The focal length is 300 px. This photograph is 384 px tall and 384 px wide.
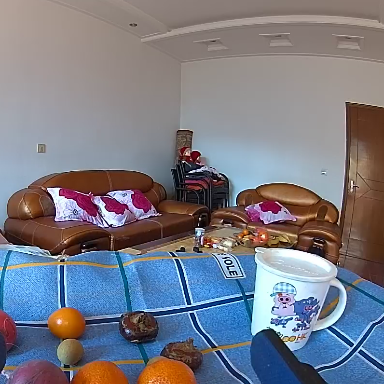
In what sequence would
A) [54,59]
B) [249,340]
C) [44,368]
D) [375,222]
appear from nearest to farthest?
[44,368] → [249,340] → [54,59] → [375,222]

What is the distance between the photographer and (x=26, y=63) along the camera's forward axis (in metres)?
2.40

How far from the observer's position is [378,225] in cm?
354.8

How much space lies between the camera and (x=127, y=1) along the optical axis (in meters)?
2.86

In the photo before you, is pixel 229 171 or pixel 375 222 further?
pixel 229 171

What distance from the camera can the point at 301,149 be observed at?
12.990 feet

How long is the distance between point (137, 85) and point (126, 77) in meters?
0.21

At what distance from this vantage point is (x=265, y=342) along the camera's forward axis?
96mm

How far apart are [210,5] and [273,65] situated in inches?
58.66

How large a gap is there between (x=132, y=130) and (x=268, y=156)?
191.6 cm

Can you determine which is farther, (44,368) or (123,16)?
(123,16)

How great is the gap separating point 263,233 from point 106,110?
237.7 cm

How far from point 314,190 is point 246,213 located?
3.933 ft

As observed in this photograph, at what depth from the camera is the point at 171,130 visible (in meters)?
4.57

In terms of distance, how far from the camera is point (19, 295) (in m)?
0.29

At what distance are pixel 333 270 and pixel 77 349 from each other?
280 millimetres

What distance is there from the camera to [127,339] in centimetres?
27.5

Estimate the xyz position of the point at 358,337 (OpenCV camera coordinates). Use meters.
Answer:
(0.206, 0.153, 0.278)

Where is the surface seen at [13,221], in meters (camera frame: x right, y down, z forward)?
(-1.507, 0.212, 2.177)

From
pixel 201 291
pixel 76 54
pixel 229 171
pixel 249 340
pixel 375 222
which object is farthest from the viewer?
pixel 229 171

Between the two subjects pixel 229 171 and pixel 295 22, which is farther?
pixel 229 171

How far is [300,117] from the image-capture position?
3.96 m

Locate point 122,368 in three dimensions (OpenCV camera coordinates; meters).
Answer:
(-0.058, 0.160, 0.231)
